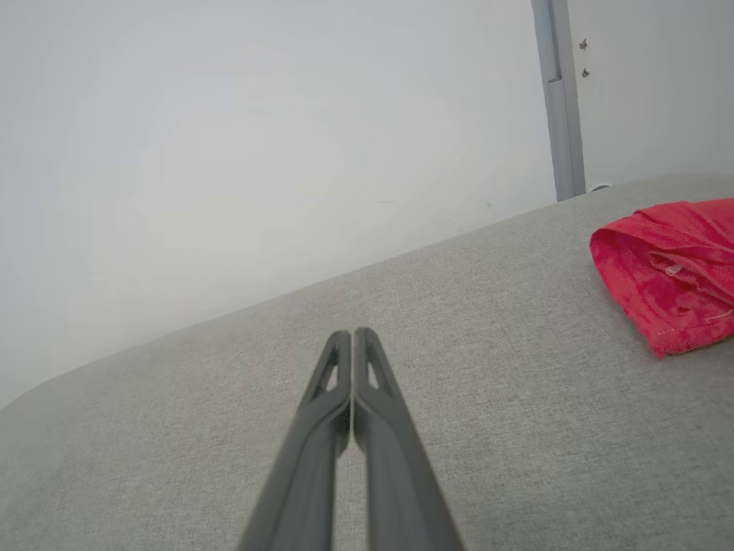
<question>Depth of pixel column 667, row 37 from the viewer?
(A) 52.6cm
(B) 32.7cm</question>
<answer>A</answer>
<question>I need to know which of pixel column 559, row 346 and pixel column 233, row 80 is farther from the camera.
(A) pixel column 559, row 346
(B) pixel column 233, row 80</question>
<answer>B</answer>
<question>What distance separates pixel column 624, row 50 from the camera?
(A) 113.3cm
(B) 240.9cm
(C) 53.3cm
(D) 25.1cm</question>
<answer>C</answer>
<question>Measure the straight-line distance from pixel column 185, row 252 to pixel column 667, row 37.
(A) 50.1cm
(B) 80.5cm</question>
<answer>B</answer>
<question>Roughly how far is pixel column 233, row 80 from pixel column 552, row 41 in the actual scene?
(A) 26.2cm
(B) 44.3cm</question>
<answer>B</answer>
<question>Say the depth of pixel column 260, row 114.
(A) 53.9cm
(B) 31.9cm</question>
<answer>A</answer>
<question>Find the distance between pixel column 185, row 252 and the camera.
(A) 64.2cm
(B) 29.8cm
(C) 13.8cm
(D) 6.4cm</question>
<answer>A</answer>
